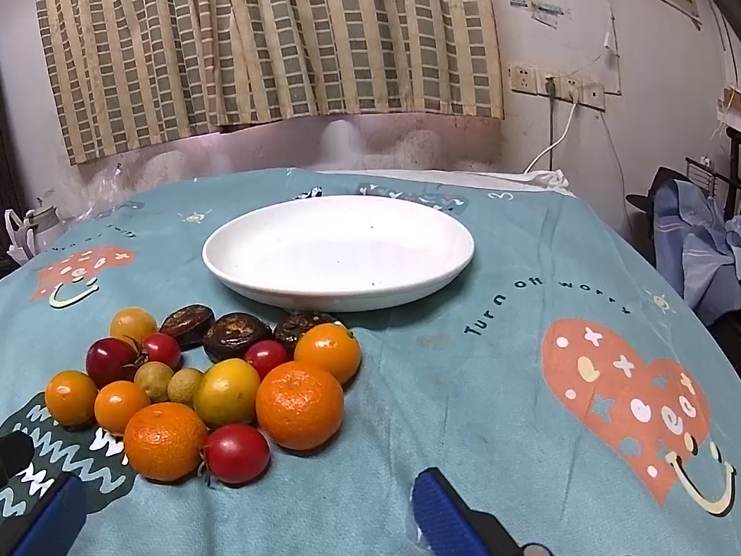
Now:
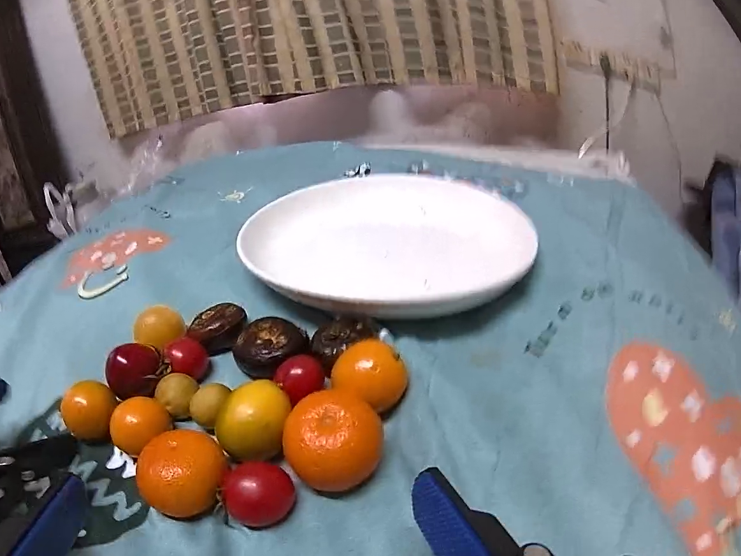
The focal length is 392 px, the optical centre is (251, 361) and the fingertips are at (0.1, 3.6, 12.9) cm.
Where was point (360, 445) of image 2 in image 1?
[326, 402]
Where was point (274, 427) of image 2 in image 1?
[247, 396]
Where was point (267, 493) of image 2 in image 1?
[245, 450]
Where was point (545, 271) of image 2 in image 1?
[482, 268]
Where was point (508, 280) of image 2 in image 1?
[448, 274]
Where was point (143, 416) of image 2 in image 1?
[126, 395]
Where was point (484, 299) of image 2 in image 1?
[427, 292]
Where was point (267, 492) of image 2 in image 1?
[245, 449]
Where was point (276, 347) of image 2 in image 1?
[244, 336]
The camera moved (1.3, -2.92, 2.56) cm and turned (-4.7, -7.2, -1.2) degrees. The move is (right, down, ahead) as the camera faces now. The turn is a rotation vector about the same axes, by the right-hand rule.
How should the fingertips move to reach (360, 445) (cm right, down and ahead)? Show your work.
In image 1: (326, 402)
Lens distortion: small
Without the rotation = (326, 402) rotated by (4.7, 7.2, 1.2) degrees = (377, 373)
Shift in y = 373 − 445 = -72 px
Pixels from centre = 373 − 361 = 12 px
Depth = (focal length × move down − pixels from centre × move ahead) ÷ shift = (392 × (-2.92) − 12 × 2.56) ÷ (-72) = (-1144.64 − 30.72) ÷ (-72) = -1175.36 ÷ (-72) = 16.3 cm
Right of the camera ≈ 4.7 cm
Down from the camera ≈ 3.6 cm
From the fingertips = (right, down, depth) − fingertips = (4.7, 3.6, 16.3) − (0.1, 3.6, 12.9) = (4.6, 0.0, 3.4) cm
Would closing now pinch that exact spot? no
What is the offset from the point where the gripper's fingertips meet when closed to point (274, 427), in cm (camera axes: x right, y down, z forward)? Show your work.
In image 1: (247, 396)
Lens distortion: small
Without the rotation = (247, 396) rotated by (4.7, 7.2, 1.2) degrees = (296, 364)
Shift in y = 364 − 427 = -63 px
Pixels from centre = 364 − 361 = 3 px
Depth = (focal length × move down − pixels from centre × move ahead) ÷ shift = (392 × (-2.92) − 3 × 2.56) ÷ (-63) = (-1144.64 − 7.68) ÷ (-63) = -1152.32 ÷ (-63) = 18.3 cm
Right of the camera = (x − centre x) × depth ÷ focal length = (274 − 251) × 18.3 ÷ 392 = 1.1 cm
Down from the camera = (y − centre y) × depth ÷ focal length = (427 − 361) × 18.3 ÷ 392 = 3.1 cm
From the fingertips = (right, down, depth) − fingertips = (1.1, 3.1, 18.3) − (0.1, 3.6, 12.9) = (1.0, -0.5, 5.4) cm
Would closing now pinch that exact spot? no
